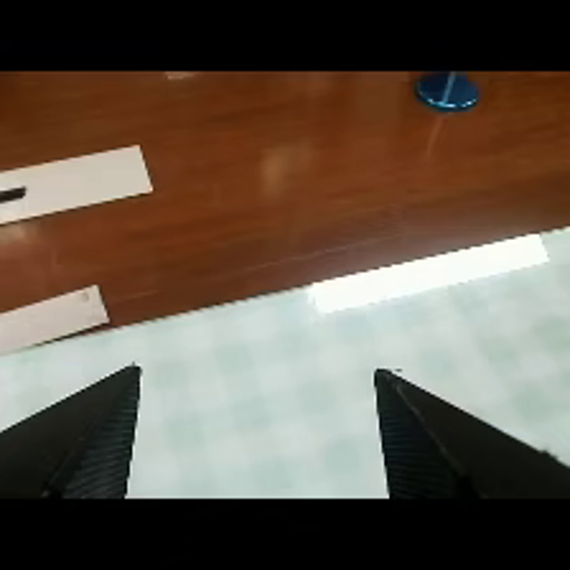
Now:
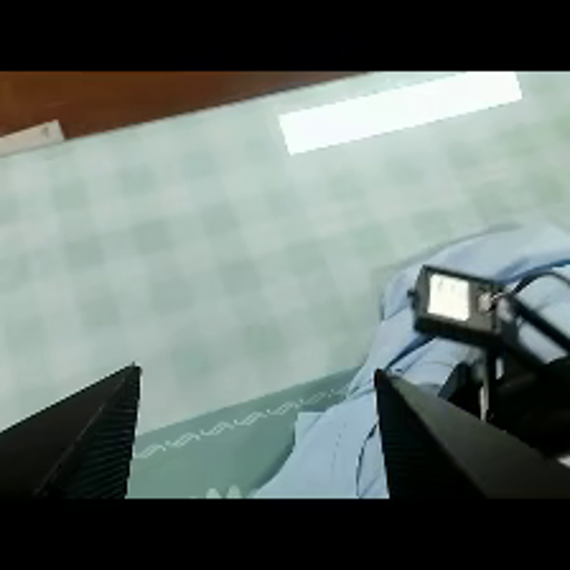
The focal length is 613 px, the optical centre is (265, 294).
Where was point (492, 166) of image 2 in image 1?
[536, 365]
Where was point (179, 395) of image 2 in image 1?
out of view
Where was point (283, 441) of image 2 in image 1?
out of view
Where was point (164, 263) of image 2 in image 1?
[196, 466]
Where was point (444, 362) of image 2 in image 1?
out of view
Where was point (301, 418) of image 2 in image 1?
out of view
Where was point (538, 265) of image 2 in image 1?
out of view
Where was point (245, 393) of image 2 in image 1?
out of view
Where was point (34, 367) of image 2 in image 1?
out of view
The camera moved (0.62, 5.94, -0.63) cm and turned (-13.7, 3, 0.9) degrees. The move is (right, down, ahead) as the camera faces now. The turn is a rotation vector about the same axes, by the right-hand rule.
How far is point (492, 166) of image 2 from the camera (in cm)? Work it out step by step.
Same point in image 1: (536, 365)
Lens distortion: small
Corrected for the turn = (536, 365) rotated by (13.7, -3, -0.9) degrees = (499, 214)
Shift in y = 214 - 166 = 48 px
Pixels from centre = 214 - 294 = -80 px
Depth = (focal length × move down - pixels from centre × move ahead) / shift = (613 × 5.94 - (-80) × (-0.63)) / 48 = (3641.22 - 50.4) / 48 = 3590.82 / 48 = 74.8 cm
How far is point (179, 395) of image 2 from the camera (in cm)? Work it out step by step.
Same point in image 1: out of view, so can't triangulate
Depth by eye ≈ 60.5 cm
